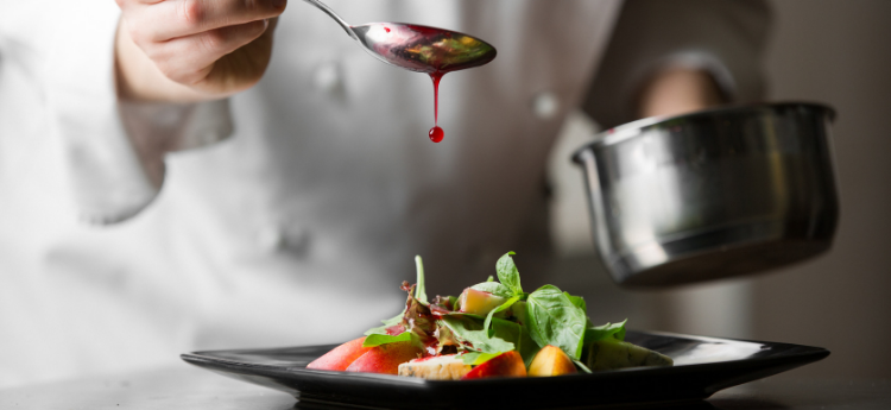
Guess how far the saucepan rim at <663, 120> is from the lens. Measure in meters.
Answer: That's 0.538 m.
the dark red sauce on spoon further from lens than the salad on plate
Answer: Yes.
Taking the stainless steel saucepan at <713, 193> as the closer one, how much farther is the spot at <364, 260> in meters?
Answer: Just about 0.235 m.
